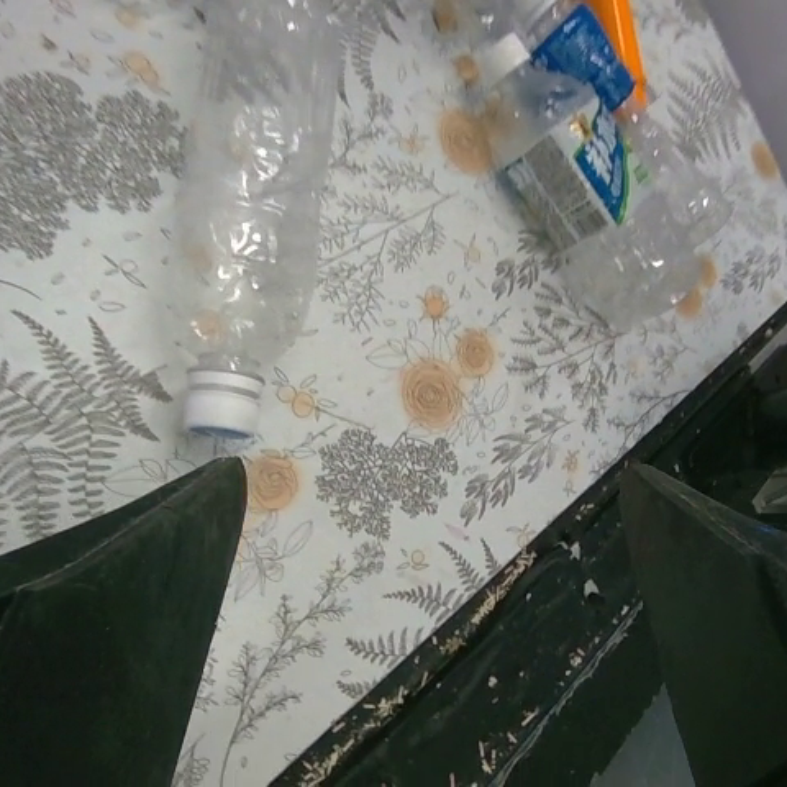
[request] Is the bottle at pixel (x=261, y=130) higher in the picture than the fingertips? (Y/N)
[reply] Y
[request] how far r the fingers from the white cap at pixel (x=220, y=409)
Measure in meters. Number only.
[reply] 0.141
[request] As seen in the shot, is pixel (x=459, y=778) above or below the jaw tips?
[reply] below
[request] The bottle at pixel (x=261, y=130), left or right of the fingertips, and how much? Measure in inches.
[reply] left 3.2
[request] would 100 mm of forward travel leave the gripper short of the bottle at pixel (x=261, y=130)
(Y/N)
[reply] Y
